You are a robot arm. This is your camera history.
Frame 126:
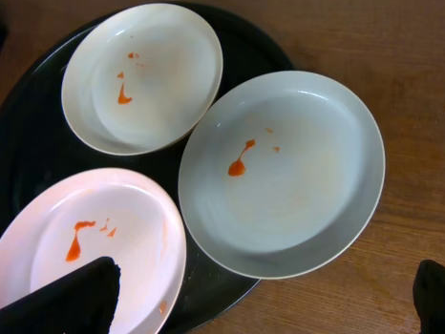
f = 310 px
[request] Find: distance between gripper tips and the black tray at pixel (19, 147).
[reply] Around 39.1 cm.
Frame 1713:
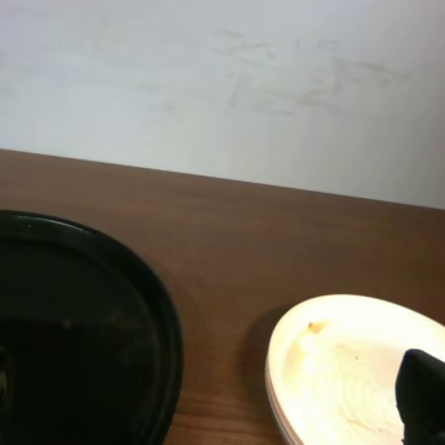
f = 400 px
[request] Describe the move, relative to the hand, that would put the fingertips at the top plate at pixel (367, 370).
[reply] 13.1 cm right / 17.0 cm down / 17.0 cm forward.
